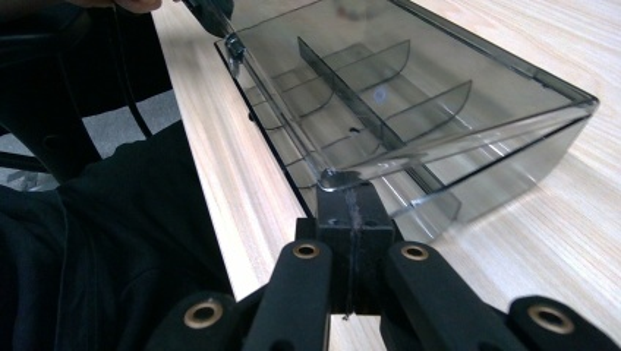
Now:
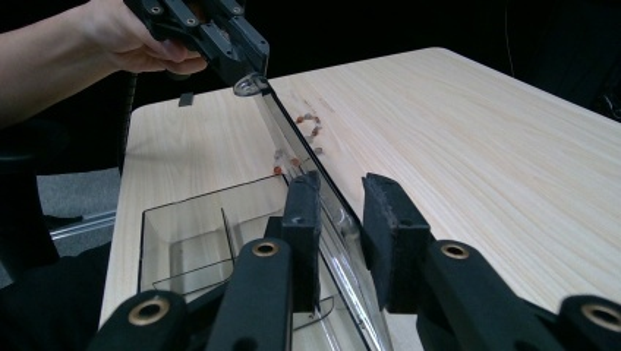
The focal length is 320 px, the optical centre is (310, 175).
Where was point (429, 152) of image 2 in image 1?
out of view
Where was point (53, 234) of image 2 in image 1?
hidden
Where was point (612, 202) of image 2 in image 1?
out of view
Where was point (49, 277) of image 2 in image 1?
[112, 163]
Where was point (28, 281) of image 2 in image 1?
[93, 170]
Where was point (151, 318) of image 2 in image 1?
on the gripper
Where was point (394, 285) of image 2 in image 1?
on the gripper
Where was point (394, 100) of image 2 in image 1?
out of view
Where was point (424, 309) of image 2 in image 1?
on the gripper
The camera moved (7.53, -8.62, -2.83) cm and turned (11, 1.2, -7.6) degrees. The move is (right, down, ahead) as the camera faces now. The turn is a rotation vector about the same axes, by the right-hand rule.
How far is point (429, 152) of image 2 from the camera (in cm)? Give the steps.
In image 1: out of view, so can't triangulate
Depth by eye ≈ 37.5 cm
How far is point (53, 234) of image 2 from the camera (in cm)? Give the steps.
In image 1: hidden, so can't triangulate
Depth by eye ≈ 110.2 cm
